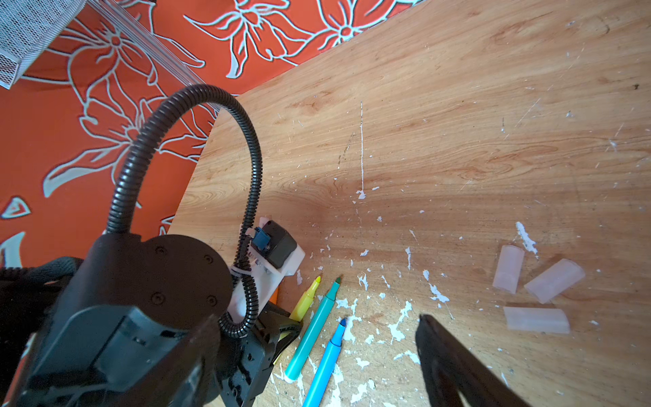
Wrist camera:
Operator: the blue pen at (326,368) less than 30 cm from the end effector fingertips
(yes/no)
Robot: yes
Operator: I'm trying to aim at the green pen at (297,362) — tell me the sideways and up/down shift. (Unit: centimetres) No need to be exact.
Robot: Shift it 3 cm left and 19 cm down.
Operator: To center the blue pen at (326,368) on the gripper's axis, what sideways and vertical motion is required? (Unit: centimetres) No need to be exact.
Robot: It's 1 cm right and 17 cm down.
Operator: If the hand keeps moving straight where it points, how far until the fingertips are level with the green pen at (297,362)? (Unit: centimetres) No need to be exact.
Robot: Approximately 10 cm.
